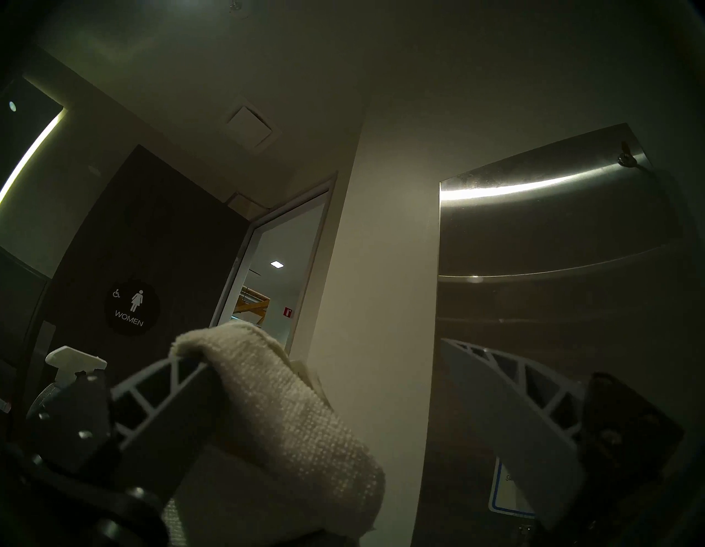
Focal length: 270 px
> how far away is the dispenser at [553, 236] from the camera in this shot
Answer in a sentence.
Relative to the camera, the dispenser at [553, 236] sits at a depth of 29.3 centimetres.
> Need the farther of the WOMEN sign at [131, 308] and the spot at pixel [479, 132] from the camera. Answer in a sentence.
From the camera's viewpoint, the farther of the WOMEN sign at [131, 308] and the spot at pixel [479, 132] is the WOMEN sign at [131, 308].
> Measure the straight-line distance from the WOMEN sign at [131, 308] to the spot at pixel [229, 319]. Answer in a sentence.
The vector from the WOMEN sign at [131, 308] to the spot at pixel [229, 319] has a length of 61.4 centimetres.
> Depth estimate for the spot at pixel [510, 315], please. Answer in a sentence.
From the viewpoint of this photo, the spot at pixel [510, 315] is 29.0 centimetres away.
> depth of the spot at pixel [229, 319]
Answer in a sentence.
The range from the camera to the spot at pixel [229, 319] is 179.0 centimetres.
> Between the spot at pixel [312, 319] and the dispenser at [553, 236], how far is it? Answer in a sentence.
The direct distance between the dispenser at [553, 236] and the spot at pixel [312, 319] works out to 86.0 centimetres.
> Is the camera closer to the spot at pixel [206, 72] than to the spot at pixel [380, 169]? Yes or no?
no
